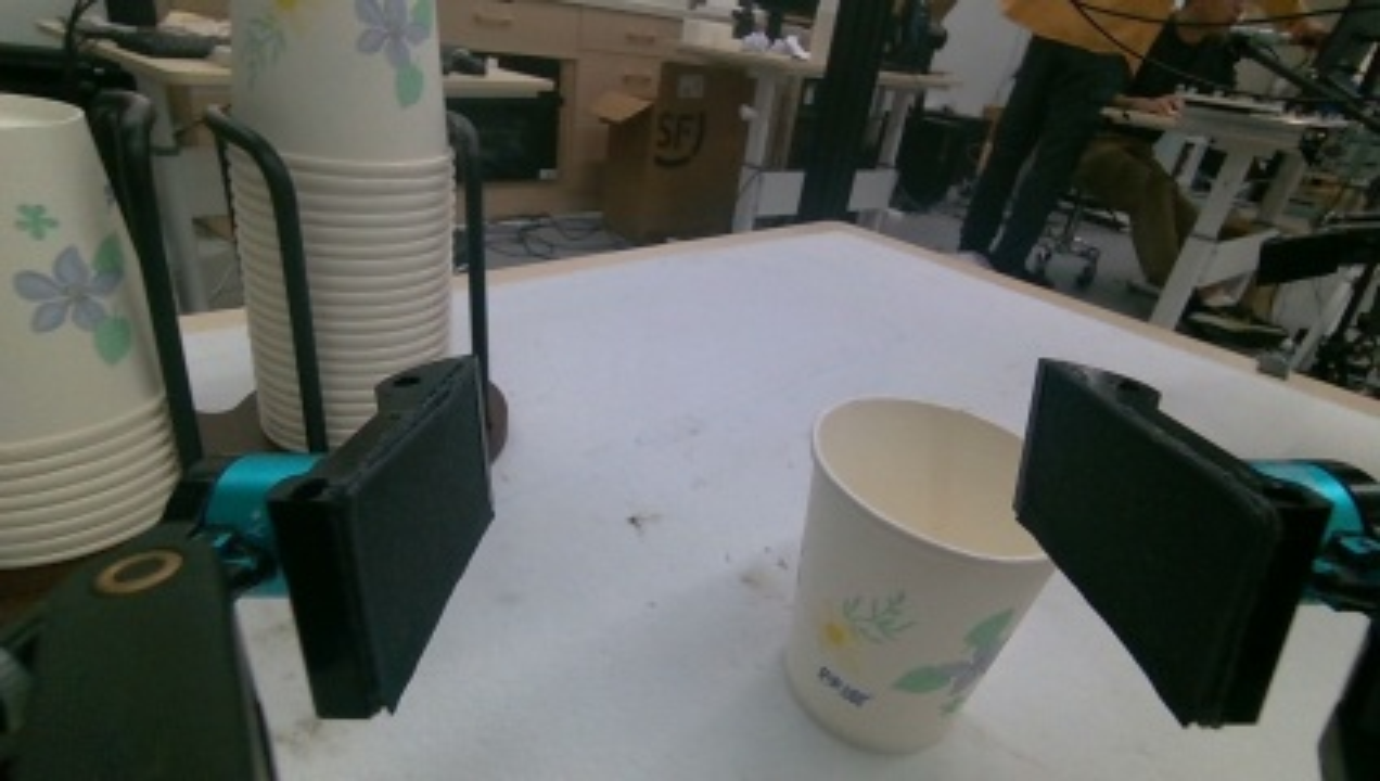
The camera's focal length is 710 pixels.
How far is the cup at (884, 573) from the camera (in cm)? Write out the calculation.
True size ≈ 5.9 cm
Opposite edges: (799, 563), (1038, 593)
Size in the image = √((1038 - 799)² + (593 - 563)²) = 241 px
Distance = focal length × true size / size in the image = 710 × 5.9 / 241 = 17.4 cm
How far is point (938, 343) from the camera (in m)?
0.49
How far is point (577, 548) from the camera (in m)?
0.26
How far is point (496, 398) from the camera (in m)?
0.32
